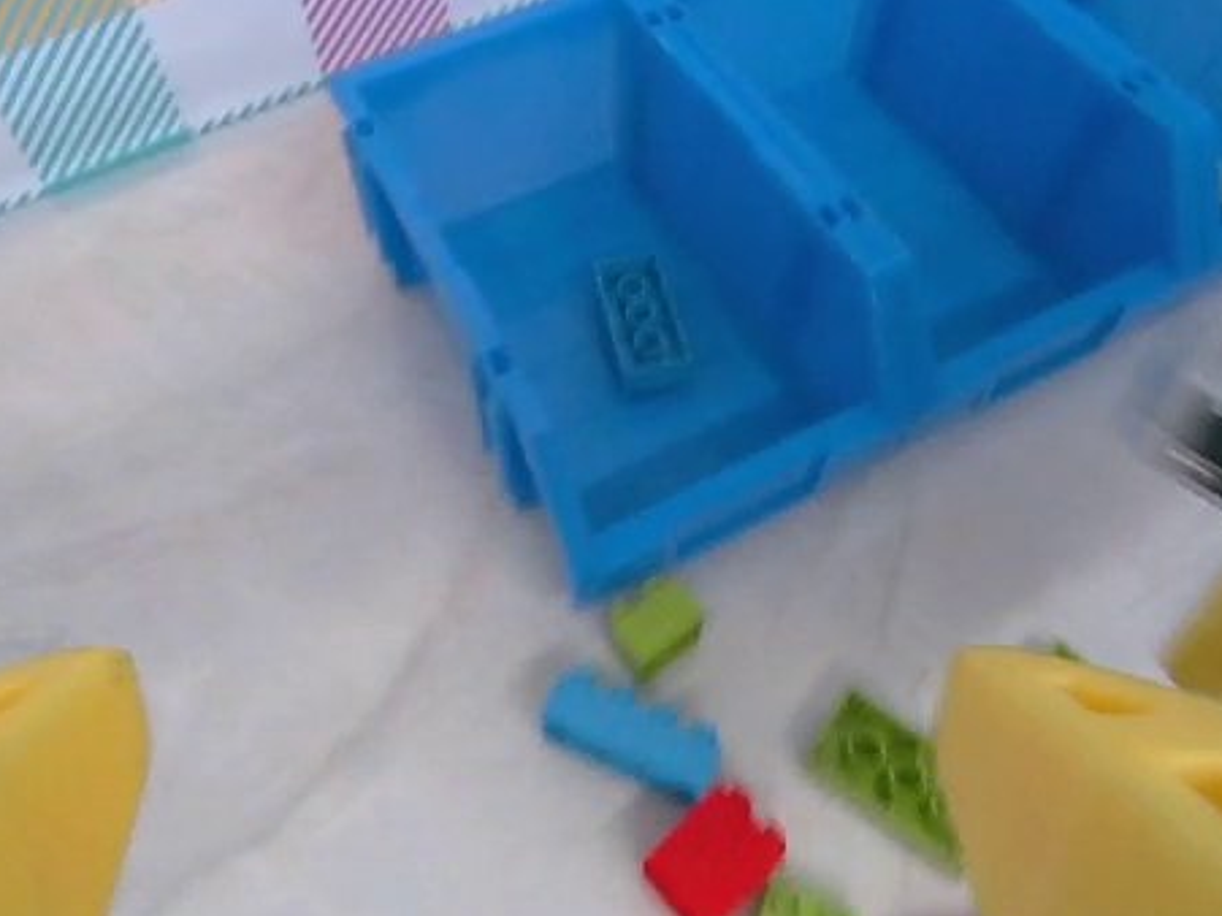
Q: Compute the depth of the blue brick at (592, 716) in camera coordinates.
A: The blue brick at (592, 716) sits about 15.1 inches away.
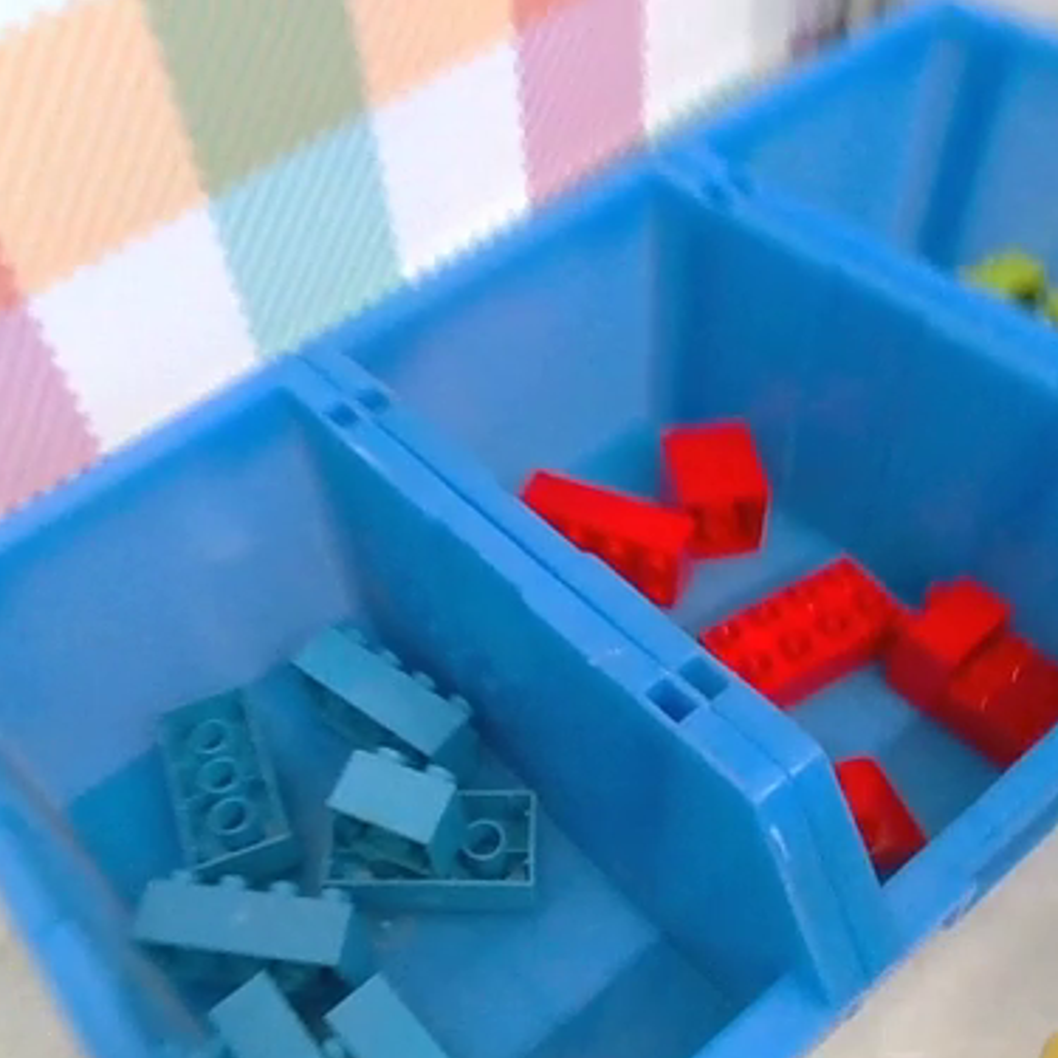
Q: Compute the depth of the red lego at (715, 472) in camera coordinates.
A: The red lego at (715, 472) sits about 15.7 inches away.
